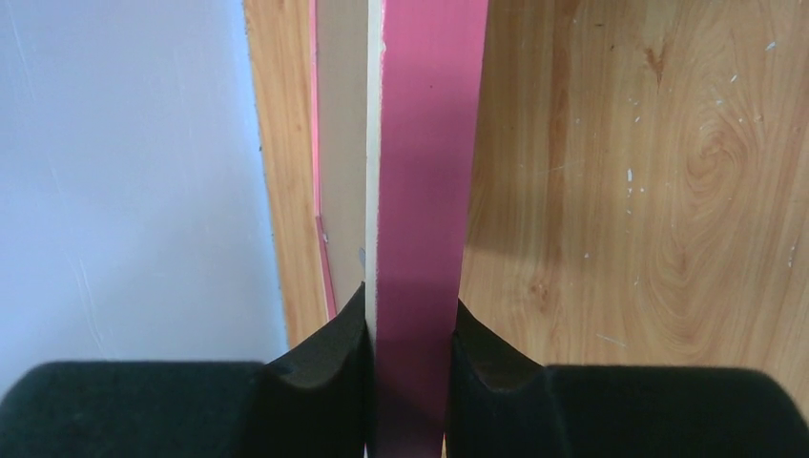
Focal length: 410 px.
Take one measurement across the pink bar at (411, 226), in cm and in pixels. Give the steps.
True size: about 1.8 cm
Edges: (378, 225), (465, 230)
Size in pixels = sqrt((465 - 378)^2 + (230 - 225)^2) = 87 px
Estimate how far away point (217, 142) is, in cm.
57.7
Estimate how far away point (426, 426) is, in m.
0.103
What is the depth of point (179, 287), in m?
0.571
